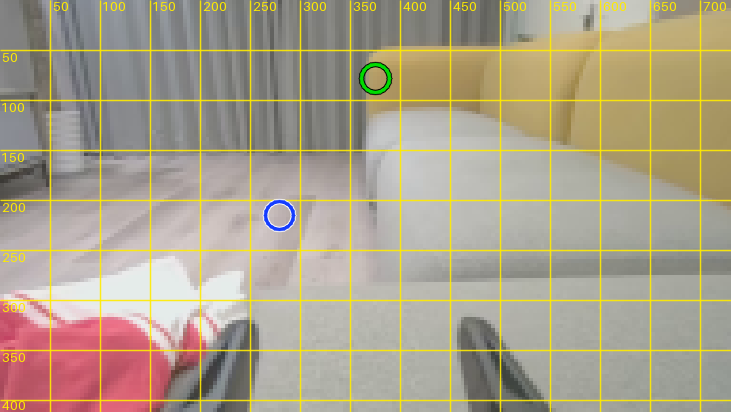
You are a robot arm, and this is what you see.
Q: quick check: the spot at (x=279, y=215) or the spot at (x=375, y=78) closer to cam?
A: The spot at (x=279, y=215)
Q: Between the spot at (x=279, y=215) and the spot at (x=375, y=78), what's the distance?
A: 1.14 metres
